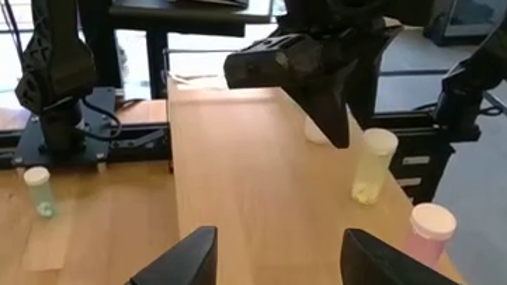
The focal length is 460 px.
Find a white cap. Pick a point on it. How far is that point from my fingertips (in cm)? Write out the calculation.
Where the fingertips would meet: at (282, 251), depth ≈ 11.0 cm
White cap: at (434, 222), depth ≈ 27.9 cm
Ahead = object depth - fingertip depth = 27.9 - 11.0 = 16.9 cm
Right of the fingertips ≈ 11.0 cm
Down from the fingertips ≈ 1.2 cm
Total distance = √(ahead² + right² + down²) = √(16.9² + 11.0² + 1.2²) = 20.2 cm
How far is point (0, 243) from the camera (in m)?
0.525
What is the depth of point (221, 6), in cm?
101.1
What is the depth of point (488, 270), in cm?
161.0
